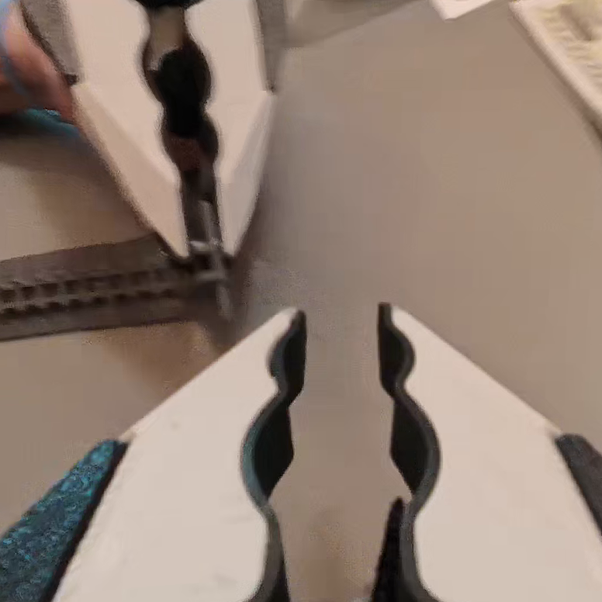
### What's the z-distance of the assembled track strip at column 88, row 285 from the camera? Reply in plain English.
31.1 centimeters from the camera.

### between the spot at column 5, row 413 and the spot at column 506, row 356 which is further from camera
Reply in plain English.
The spot at column 5, row 413, it's more distant.

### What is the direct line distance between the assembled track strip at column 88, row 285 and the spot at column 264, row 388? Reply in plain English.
Around 22.8 centimeters.

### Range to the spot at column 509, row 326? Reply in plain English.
About 23.5 centimeters from the camera.

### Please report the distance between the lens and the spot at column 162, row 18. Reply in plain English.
The spot at column 162, row 18 sits about 25.7 centimeters away.

